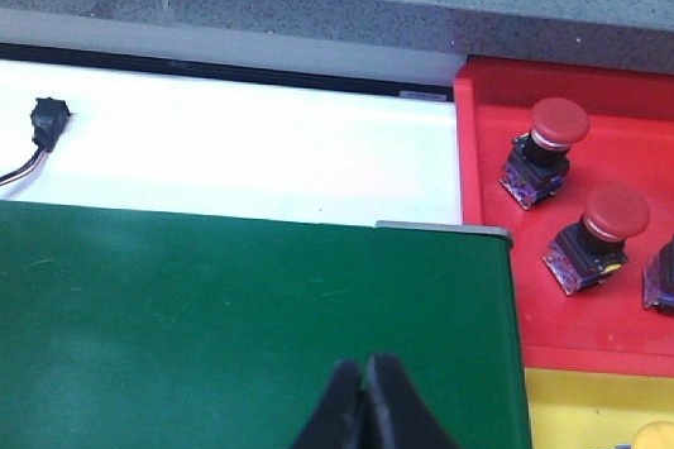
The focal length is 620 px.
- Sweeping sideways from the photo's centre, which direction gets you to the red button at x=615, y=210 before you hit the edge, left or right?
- Right.
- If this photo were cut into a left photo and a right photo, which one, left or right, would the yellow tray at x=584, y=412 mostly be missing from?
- Left.
